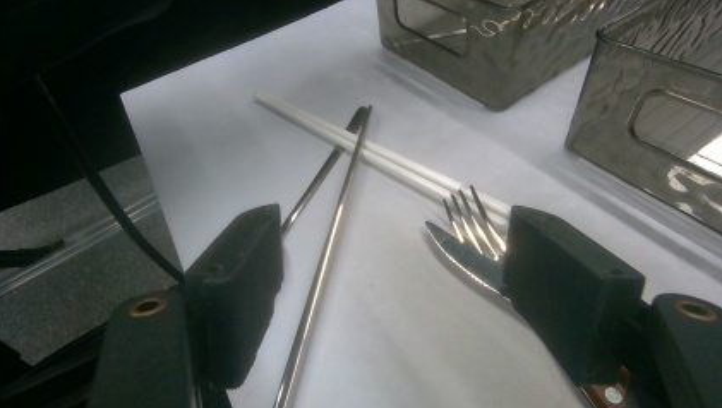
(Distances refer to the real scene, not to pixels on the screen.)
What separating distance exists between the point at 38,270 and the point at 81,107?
0.503 metres

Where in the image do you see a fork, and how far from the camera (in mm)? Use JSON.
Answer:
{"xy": [469, 223], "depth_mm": 218}

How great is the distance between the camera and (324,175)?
0.861ft

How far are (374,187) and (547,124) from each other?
0.427 feet

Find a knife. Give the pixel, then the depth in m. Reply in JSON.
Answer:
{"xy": [463, 259], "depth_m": 0.197}

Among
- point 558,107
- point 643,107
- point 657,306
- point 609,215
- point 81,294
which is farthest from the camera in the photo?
point 81,294

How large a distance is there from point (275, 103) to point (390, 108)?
0.104 m

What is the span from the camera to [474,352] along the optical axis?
0.173m

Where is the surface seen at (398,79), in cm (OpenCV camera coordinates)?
(3.3, -10.8, 32.3)

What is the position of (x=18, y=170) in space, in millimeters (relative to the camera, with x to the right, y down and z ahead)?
(-1013, -99, 1090)

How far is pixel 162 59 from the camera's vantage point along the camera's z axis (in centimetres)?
101.0

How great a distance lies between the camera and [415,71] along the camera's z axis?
326 mm

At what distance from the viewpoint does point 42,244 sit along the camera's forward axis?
1166 millimetres

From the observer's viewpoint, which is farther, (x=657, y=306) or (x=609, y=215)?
(x=609, y=215)

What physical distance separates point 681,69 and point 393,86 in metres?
0.197

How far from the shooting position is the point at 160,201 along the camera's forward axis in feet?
0.903

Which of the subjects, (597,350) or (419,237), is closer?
(597,350)

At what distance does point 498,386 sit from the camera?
162mm

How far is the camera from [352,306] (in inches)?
7.77
